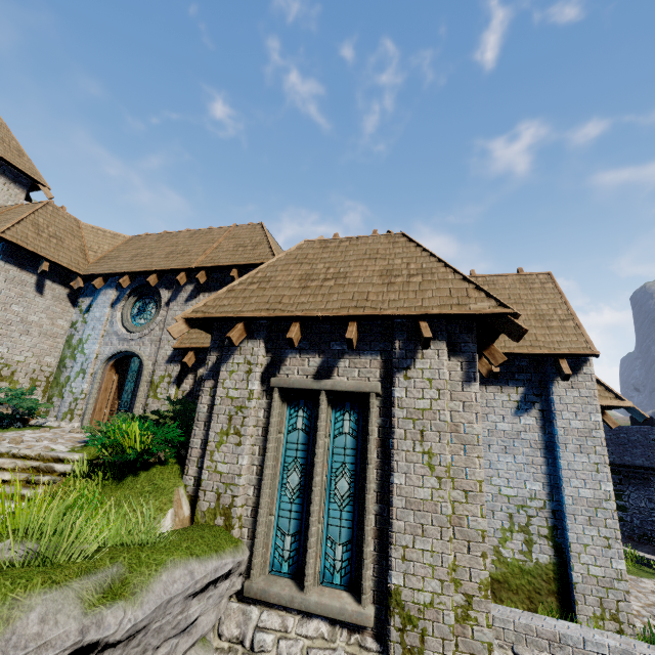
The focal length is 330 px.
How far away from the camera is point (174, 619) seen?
4.32 meters

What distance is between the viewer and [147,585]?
4.03 meters

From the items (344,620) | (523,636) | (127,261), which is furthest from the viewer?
(127,261)

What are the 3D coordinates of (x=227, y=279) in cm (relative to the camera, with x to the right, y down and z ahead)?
(-369, -176, 1211)

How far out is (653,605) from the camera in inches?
335

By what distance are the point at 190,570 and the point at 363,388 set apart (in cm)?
391

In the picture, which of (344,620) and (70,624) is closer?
(70,624)

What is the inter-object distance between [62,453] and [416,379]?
27.2 ft

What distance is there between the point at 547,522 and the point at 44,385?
16920 millimetres

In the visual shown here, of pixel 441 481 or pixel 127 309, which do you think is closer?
pixel 441 481

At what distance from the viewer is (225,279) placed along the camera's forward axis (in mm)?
12133

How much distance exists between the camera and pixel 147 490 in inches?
266

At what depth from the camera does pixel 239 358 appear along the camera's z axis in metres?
7.30

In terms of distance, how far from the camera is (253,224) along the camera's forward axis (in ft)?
47.7

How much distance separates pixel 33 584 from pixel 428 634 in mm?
5241

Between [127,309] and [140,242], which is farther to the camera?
[140,242]

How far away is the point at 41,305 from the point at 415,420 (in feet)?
47.2

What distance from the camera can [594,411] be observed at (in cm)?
778

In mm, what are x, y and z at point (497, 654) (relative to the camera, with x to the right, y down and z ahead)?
(2703, 5187, 5195)

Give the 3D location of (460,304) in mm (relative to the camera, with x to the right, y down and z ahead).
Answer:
(2544, -442, 6285)

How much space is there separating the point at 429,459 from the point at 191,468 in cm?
492

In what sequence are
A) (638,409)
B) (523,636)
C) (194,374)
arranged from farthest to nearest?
1. (194,374)
2. (638,409)
3. (523,636)

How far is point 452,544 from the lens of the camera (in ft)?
17.8
